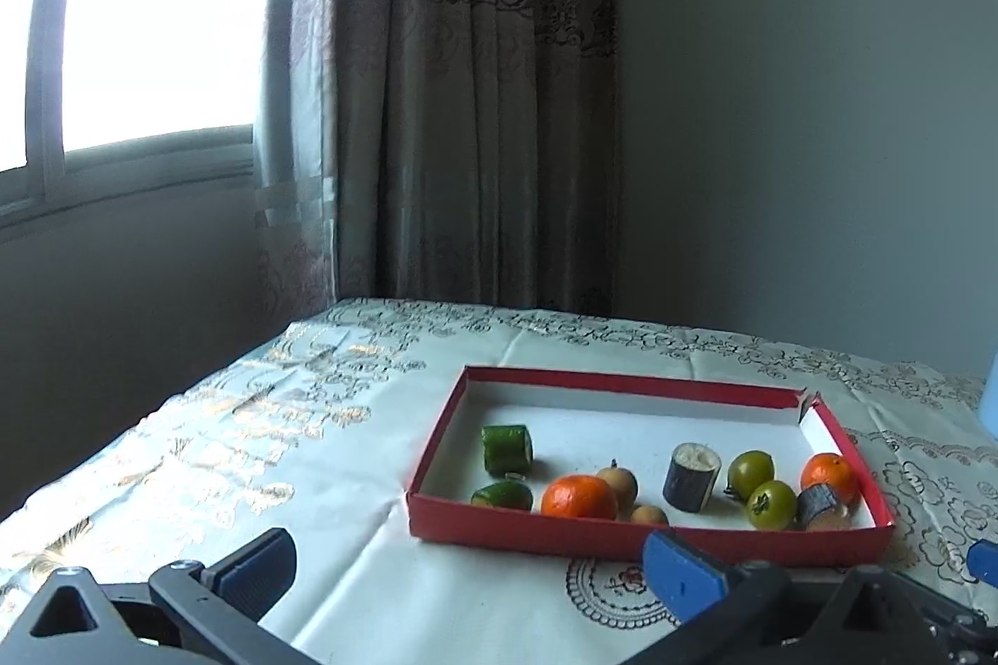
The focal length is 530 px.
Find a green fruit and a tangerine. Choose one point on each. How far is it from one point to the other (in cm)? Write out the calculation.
Green fruit: at (769, 510), depth ≈ 29.0 cm
Tangerine: at (569, 497), depth ≈ 29.1 cm
Difference across the image ≈ 13.3 cm
Depth difference = 29.1 − 29.0 = 0.1 cm
Straight-line distance = √(difference across the image² + depth difference²) = √(13.3² + 0.1²) = 13.3 cm
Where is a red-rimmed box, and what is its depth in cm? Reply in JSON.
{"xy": [585, 420], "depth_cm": 43.5}
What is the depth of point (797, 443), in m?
0.393
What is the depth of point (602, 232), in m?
1.314
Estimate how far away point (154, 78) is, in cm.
62.4
